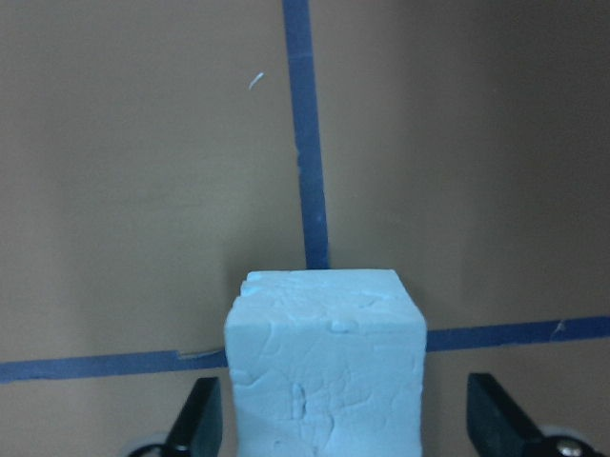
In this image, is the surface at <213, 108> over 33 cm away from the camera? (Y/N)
N
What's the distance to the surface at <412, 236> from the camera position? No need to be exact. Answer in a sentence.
From where the picture was taken, the surface at <412, 236> is about 19 cm away.
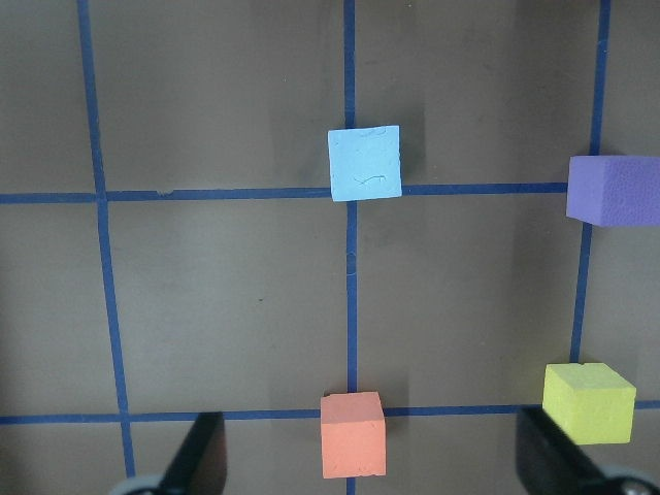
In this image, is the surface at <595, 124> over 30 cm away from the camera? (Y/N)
Y
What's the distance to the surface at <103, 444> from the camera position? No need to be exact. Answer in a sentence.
From where the picture was taken, the surface at <103, 444> is about 52 cm away.
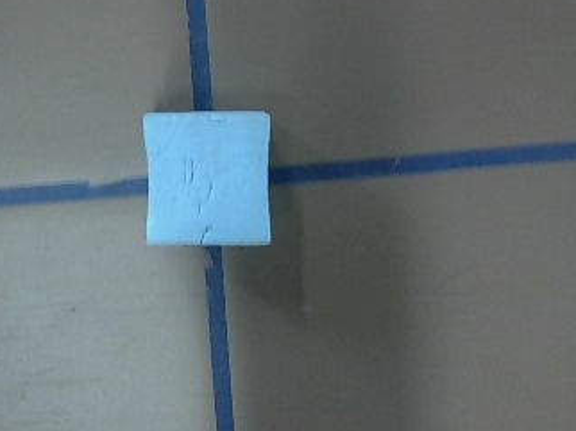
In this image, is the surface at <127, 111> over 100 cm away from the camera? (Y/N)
N
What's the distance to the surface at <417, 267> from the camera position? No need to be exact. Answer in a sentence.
From where the picture was taken, the surface at <417, 267> is about 47 cm away.
